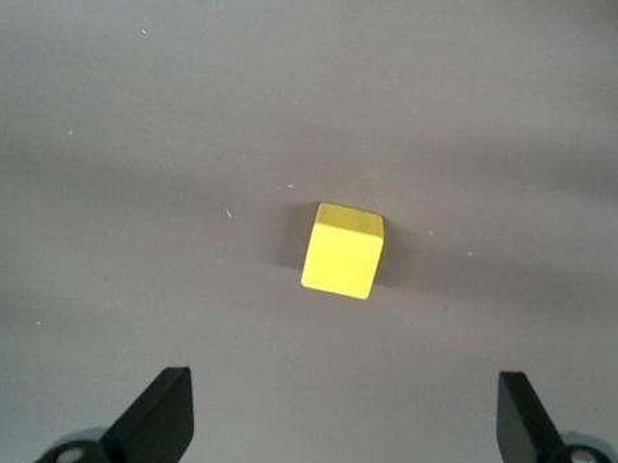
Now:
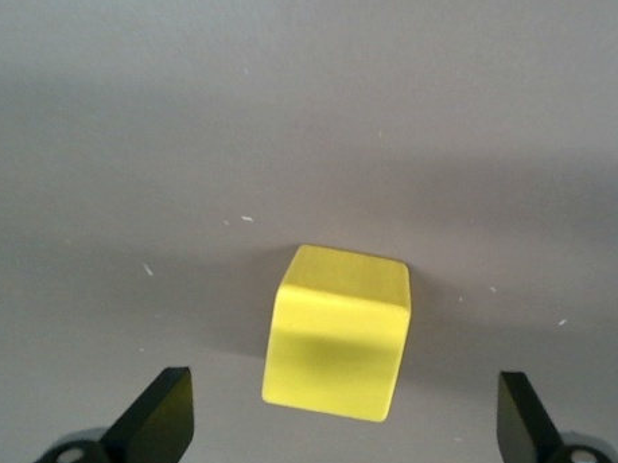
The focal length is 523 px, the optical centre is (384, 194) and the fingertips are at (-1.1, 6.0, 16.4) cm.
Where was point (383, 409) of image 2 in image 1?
[366, 291]
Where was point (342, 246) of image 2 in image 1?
[346, 204]
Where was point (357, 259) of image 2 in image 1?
[354, 212]
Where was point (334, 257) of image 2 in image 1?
[341, 210]
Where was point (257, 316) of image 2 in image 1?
[294, 244]
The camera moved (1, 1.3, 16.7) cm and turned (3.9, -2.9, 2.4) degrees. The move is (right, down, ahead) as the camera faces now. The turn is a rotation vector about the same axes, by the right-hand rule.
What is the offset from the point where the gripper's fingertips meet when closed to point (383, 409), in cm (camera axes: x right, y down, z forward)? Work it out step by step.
Same point in image 1: (366, 291)
Lens distortion: small
With the camera's turn undone = (366, 291) rotated by (-3.9, 2.9, -2.4) degrees = (397, 328)
Parallax in y = 328 - 409 = -81 px
Pixels from centre = 328 - 194 = 134 px
Depth = (focal length · move down - pixels from centre · move ahead) / parallax = (523 · 1.3 - 134 · 16.7) / (-81) = (679.9 - 2237.8) / (-81) = -1557.9 / (-81) = 19.2 cm
Right of the camera = (x - centre x) · depth / focal length = (383 - 384) · 19.2 / 523 = 0.0 cm
Down from the camera = (y - centre y) · depth / focal length = (409 - 194) · 19.2 / 523 = 7.9 cm
Offset = (right, down, depth) - fingertips = (0.0, 7.9, 19.2) - (-1.1, 6.0, 16.4) = (1.1, 1.9, 2.8) cm
Between the fingers? no
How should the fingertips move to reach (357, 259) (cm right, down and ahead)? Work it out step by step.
Same point in image 1: (354, 212)
Lens distortion: small
With the camera's turn undone = (354, 212) rotated by (-3.9, 2.9, -2.4) degrees = (382, 248)
Parallax in x = 382 - 357 = 25 px
Pixels from centre = 382 - 384 = -2 px
Depth = (focal length · move right - pixels from centre · move ahead) / parallax = (523 · 1 - (-2) · 16.7) / 25 = (523 - (-33.4)) / 25 = 556.4 / 25 = 22.3 cm
Right of the camera = (x - centre x) · depth / focal length = (357 - 384) · 22.3 / 523 = -1.2 cm
Down from the camera = (y - centre y) · depth / focal length = (259 - 194) · 22.3 / 523 = 2.8 cm
Offset = (right, down, depth) - fingertips = (-1.2, 2.8, 22.3) - (-1.1, 6.0, 16.4) = (-0.1, -3.2, 5.9) cm
Between the fingers? no
